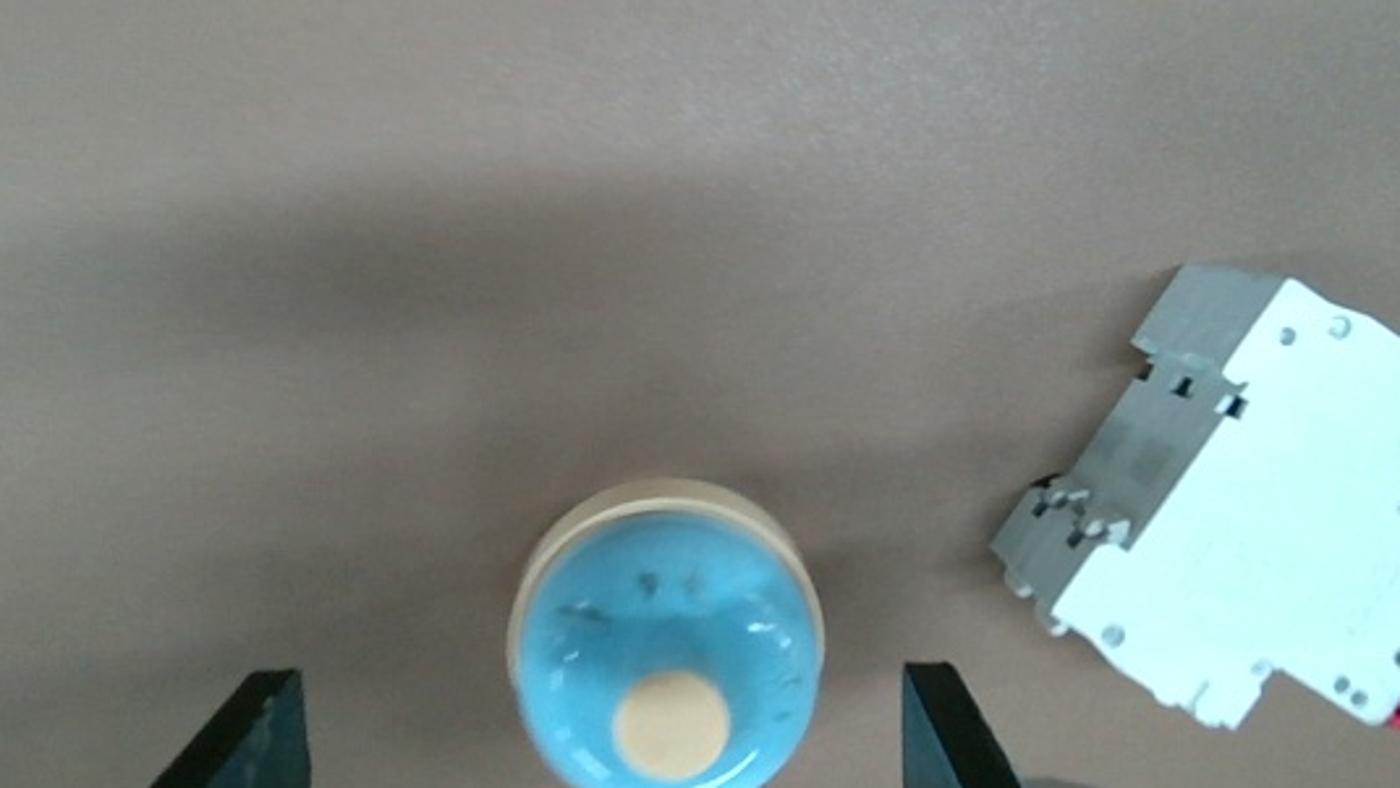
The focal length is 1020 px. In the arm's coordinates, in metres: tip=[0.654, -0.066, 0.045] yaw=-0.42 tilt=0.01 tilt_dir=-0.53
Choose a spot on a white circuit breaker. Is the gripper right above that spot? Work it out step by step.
White circuit breaker: at (1257, 493)
Where the gripper would land: (608, 642)
Error right in the picture ≈ 0.115 m
Error up in the picture ≈ 0.024 m
Picture right, in the arm's axes = (cos(yaw), sin(yaw)) = (cos(-0.42), sin(-0.42)) = (0.913, -0.408)
Picture up, in the arm's axes = (-sin(yaw), cos(yaw)) = (0.408, 0.913)
Move = error right × picture right + error up × picture up = 0.115 × (0.913, -0.408) + 0.024 × (0.408, 0.913) = (0.115, -0.025) m
New position = tip + move = (0.654, -0.066) + (0.115, -0.025) = (0.769, -0.091) m
Length of the move = √(0.115² + (-0.025)²) = 0.118 m
Lined up (within 0.02 m)? 0.118 ≥ 0.02, so no
